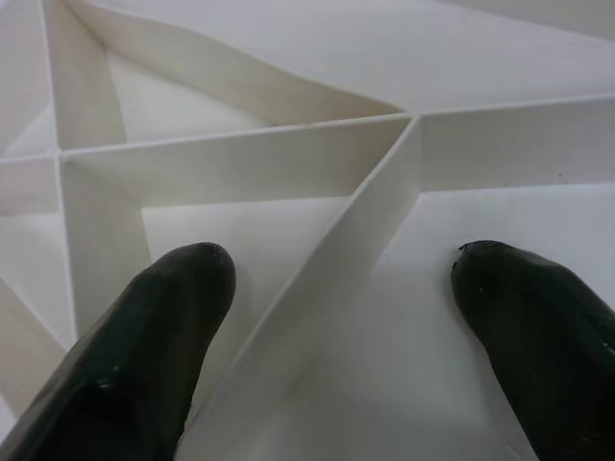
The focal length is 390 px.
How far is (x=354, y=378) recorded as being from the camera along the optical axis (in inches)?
3.94

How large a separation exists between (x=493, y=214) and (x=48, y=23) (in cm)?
16.1

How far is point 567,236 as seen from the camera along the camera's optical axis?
0.099 m

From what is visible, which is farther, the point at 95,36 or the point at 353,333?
the point at 95,36

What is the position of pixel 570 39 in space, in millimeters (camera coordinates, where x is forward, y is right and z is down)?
(107, 71, -52)

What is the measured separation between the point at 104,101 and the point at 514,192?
5.80 inches

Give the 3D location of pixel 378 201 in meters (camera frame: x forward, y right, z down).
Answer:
(0.095, 0.016, -0.007)

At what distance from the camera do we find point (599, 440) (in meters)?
0.056

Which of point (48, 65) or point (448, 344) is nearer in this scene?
point (448, 344)

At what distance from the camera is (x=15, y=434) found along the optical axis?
5.2 cm

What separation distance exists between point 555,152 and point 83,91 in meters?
0.154

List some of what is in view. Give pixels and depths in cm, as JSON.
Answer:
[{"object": "diagonal rib", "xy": [327, 279], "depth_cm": 9.5}]

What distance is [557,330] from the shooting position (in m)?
0.064

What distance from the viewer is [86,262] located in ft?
0.364

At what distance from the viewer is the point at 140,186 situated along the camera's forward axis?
124 mm

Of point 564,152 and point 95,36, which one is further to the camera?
point 95,36

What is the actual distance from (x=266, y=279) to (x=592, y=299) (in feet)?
0.243

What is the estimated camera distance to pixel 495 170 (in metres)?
0.099
